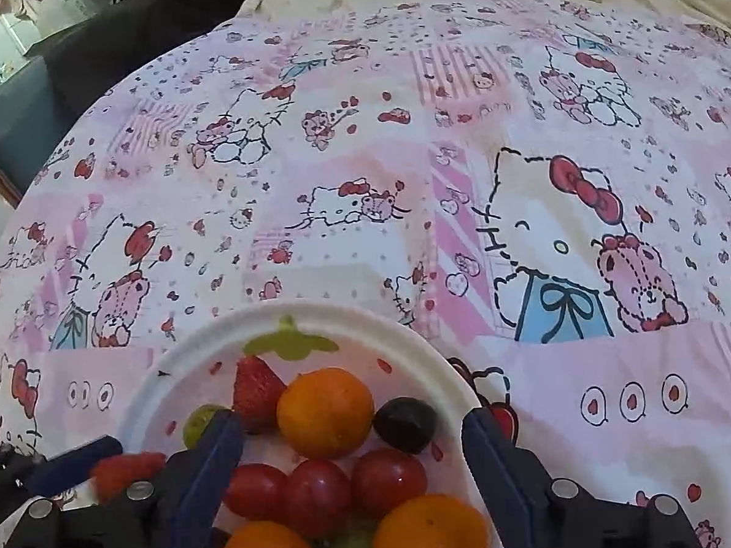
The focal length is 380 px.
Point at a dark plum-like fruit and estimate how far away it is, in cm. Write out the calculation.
Position in the image: (406, 422)
Endpoints: (391, 445), (421, 400)
Size in the image = sqrt((421 - 391)^2 + (445 - 400)^2) = 54 px
Real size ≈ 2.3 cm
Distance from the camera = focal length * real size / size in the image = 380 * 2.3 / 54 = 16.2 cm
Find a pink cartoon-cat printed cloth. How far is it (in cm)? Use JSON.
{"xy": [593, 200], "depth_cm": 18.5}
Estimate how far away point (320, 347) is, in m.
0.193
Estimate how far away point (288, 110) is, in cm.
31.3
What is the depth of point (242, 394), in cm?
17.6
